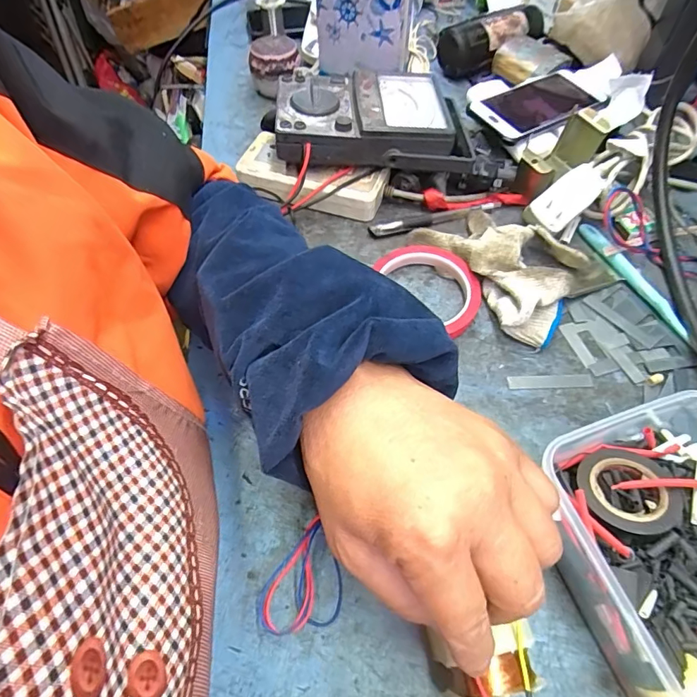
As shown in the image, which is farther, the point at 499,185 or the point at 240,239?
the point at 499,185

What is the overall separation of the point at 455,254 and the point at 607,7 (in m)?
0.369

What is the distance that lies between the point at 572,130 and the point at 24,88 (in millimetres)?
471

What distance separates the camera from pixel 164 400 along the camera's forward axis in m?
0.252

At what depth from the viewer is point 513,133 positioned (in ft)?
1.642

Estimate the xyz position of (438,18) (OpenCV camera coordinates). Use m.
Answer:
(0.132, -0.485, 0.682)

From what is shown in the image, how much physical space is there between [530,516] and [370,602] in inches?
5.45

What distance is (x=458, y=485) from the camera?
7.06 inches

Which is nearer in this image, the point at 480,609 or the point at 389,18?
the point at 480,609

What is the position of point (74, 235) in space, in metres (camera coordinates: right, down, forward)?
(-0.122, -0.050, 0.206)

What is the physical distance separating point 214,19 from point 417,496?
833mm

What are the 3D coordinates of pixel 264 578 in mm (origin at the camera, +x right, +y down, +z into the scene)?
(-53, 144, 292)

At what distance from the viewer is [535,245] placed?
447mm

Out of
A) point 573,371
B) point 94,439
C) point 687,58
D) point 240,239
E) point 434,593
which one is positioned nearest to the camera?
point 434,593

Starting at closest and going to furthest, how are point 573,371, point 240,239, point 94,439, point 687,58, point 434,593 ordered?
point 434,593 < point 94,439 < point 240,239 < point 573,371 < point 687,58

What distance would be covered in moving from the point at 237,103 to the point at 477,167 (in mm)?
334

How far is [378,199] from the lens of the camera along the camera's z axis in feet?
1.545

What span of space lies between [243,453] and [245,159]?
30.7 centimetres

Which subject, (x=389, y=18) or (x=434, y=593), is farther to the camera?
(x=389, y=18)

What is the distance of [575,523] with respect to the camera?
24.7 cm

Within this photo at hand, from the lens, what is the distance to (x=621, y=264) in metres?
0.425

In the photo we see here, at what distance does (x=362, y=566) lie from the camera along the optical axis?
203 millimetres

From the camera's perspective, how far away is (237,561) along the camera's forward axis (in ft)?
0.975
